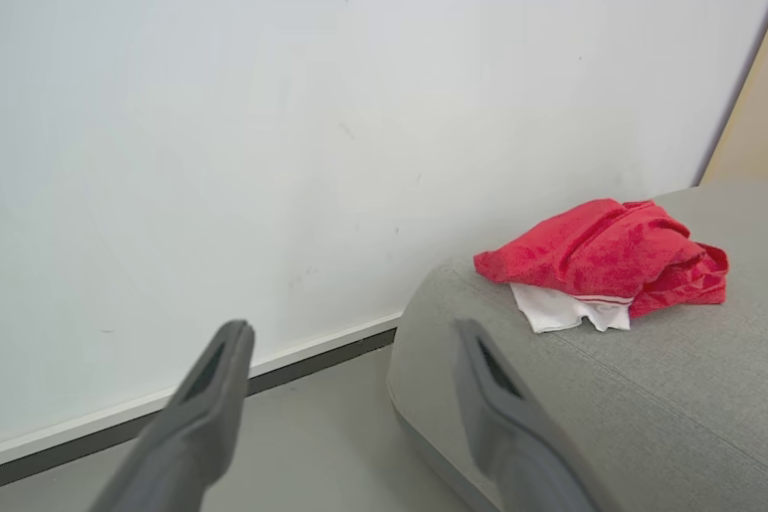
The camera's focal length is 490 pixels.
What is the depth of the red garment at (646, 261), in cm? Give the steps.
Real span ≈ 20.4 cm
Endpoints: (530, 230), (725, 282)
Apparent span = √((725 − 530)² + (282 − 230)²) = 202 px
Distance = focal length × real span ÷ apparent span = 490 × 20.4 ÷ 202 = 49.5 cm
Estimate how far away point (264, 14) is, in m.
0.55
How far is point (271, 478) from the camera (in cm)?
69.5
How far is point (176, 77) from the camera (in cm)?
53.3
